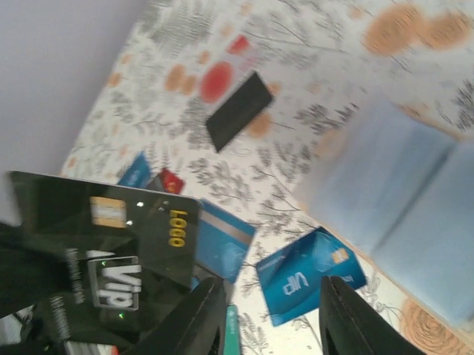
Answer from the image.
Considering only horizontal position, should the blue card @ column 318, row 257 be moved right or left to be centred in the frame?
left
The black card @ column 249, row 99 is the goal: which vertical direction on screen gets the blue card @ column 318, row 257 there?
up
